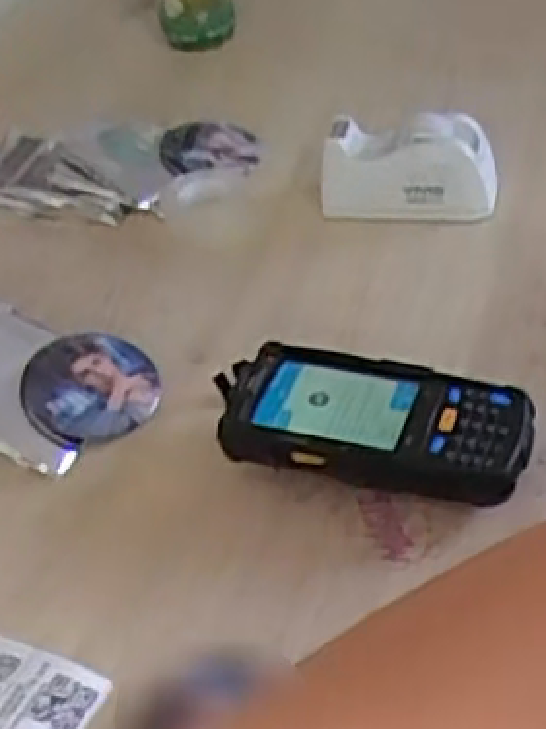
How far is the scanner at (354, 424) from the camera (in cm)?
56.2
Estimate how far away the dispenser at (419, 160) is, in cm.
73.5
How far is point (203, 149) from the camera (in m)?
0.788
